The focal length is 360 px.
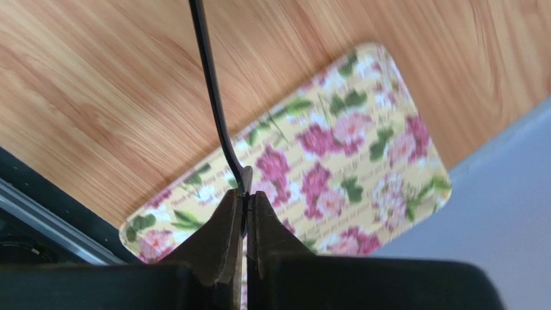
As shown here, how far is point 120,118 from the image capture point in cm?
29.5

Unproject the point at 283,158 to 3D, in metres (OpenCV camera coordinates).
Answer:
(0.006, 0.003, 0.348)

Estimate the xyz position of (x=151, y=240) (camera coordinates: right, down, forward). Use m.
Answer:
(-0.125, 0.086, 0.353)

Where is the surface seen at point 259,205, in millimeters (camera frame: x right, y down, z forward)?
(-6, 17, 124)

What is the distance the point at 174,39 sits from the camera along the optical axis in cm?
27.9

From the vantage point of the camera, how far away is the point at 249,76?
30.8 centimetres

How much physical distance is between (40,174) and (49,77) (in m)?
0.089

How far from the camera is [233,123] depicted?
324 millimetres

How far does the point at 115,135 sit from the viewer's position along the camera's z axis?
0.301 m

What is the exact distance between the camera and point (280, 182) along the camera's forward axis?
0.359 meters

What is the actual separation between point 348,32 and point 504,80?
0.586 feet

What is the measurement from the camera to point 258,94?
317mm

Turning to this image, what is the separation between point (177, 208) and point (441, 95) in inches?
10.99

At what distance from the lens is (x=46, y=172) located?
299mm

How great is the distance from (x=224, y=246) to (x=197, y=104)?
235 millimetres

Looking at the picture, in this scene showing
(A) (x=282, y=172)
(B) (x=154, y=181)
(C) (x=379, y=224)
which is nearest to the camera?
(B) (x=154, y=181)

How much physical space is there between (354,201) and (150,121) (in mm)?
226

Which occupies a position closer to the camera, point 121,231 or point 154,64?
point 154,64

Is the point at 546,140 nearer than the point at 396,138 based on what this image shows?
No

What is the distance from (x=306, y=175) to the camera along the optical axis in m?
0.363

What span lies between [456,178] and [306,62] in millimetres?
250

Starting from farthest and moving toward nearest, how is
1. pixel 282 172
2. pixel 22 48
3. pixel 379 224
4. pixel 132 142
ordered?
1. pixel 379 224
2. pixel 282 172
3. pixel 132 142
4. pixel 22 48

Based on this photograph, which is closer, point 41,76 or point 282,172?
point 41,76
